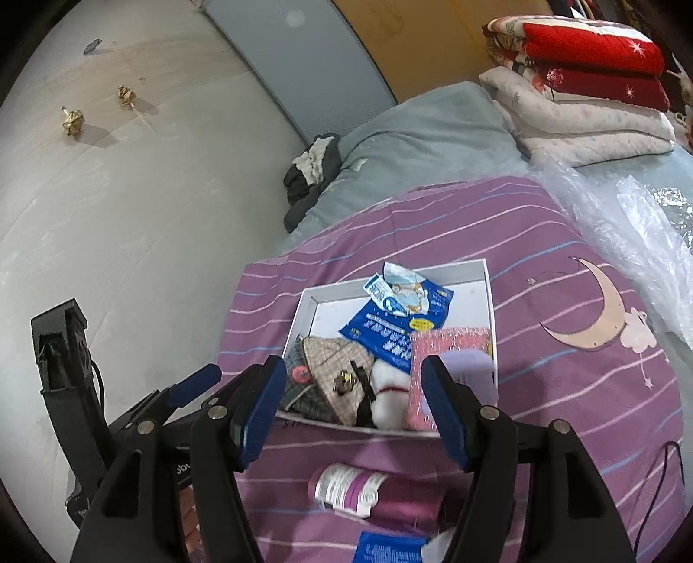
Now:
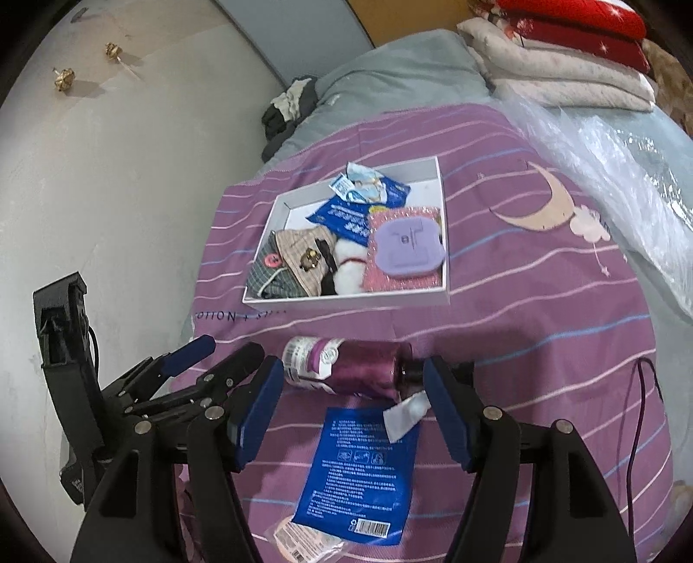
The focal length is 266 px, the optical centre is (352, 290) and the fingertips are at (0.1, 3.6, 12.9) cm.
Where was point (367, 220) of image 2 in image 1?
[408, 339]
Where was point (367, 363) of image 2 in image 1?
[408, 502]
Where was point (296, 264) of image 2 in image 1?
[329, 387]
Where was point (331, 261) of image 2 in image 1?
[368, 389]
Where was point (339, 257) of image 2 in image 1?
[377, 384]
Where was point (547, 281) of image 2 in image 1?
[595, 409]
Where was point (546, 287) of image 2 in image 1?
[594, 416]
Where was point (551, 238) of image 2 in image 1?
[602, 357]
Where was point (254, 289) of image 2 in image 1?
[281, 403]
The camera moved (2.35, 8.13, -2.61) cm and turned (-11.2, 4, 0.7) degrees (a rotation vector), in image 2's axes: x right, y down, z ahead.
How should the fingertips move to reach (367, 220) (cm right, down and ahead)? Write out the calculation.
Match in image 1: (408, 339)
Lens distortion: small
Without the rotation = (408, 339) rotated by (11.2, -4, -0.7) degrees = (388, 286)
Disparity in y = 286 - 220 = 66 px
Pixels from centre = 286 - 290 = -4 px
Depth = (focal length × move down - pixels from centre × move ahead) / disparity = (266 × 8.13 - (-4) × (-2.61)) / 66 = (2162.58 - 10.44) / 66 = 2152.14 / 66 = 32.6 cm
Right of the camera ≈ 1.9 cm
Down from the camera ≈ -8.8 cm
From the fingertips = (right, down, depth) - fingertips = (1.9, -8.8, 32.6) - (0.1, 3.6, 12.9) = (1.8, -12.4, 19.7) cm
Between the fingers? no
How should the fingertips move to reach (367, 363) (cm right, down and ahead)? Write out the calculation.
Match in image 1: (408, 502)
Lens distortion: too large to triangulate
Depth ≈ 21.4 cm
Right of the camera ≈ 1.3 cm
Down from the camera ≈ 6.0 cm
From the fingertips = (right, down, depth) - fingertips = (1.3, 6.0, 21.4) - (0.1, 3.6, 12.9) = (1.2, 2.4, 8.5) cm
Between the fingers? no
